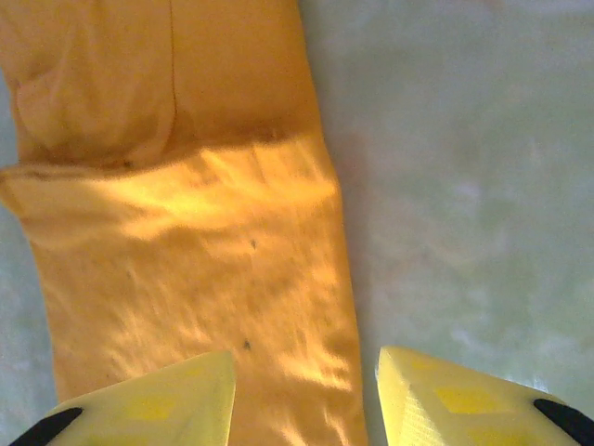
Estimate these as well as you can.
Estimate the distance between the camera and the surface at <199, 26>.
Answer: About 15.9 centimetres
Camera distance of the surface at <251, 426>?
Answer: About 19.3 centimetres
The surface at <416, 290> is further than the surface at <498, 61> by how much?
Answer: About 3.0 centimetres
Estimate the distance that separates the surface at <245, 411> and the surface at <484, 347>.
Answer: About 12.5 centimetres
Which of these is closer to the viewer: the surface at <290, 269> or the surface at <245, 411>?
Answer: The surface at <290, 269>
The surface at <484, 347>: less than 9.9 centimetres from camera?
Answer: No
